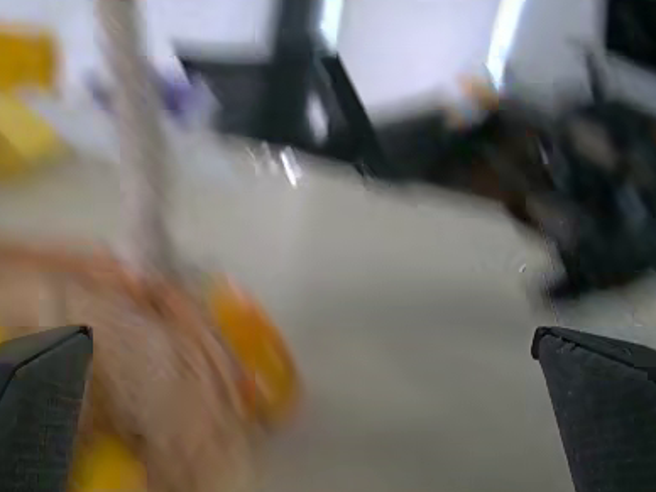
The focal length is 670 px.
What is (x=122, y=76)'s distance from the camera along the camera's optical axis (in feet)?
0.69

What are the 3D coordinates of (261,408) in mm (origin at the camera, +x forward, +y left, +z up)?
(315, 32, -77)

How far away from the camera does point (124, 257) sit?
240mm

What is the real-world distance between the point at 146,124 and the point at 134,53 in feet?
0.08

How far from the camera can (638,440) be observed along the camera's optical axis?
3.15 inches

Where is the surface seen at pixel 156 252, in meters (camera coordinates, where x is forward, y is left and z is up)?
(0.242, 0.062, -0.002)

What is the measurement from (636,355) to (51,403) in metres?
0.07

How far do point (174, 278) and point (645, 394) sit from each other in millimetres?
185

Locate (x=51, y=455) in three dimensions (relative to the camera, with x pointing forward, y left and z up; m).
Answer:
(0.081, 0.035, -0.026)

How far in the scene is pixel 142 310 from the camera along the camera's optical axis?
0.757 feet

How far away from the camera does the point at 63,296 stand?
266mm

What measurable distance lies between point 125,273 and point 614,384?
0.19 m

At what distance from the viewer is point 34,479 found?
7.4 centimetres

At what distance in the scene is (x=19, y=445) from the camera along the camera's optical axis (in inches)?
2.74

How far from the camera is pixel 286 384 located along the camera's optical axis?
0.33 meters

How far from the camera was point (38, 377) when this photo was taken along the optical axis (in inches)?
3.03

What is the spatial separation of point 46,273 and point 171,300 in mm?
74
